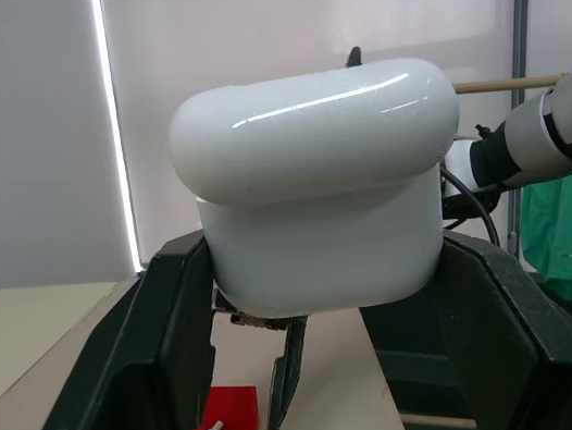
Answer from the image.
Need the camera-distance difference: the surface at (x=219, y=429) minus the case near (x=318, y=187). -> It's 9.8 in farther away.
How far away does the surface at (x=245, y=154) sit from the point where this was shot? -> About 2.8 in from the camera.
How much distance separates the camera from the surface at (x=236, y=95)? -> Estimated at 3.0 in.
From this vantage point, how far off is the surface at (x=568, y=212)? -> 34.4 in or so.
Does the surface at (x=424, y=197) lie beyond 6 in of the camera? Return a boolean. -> False
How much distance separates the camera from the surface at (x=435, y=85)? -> It's 2.8 in away.
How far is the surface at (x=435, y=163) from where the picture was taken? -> Somewhere near 3.0 in.
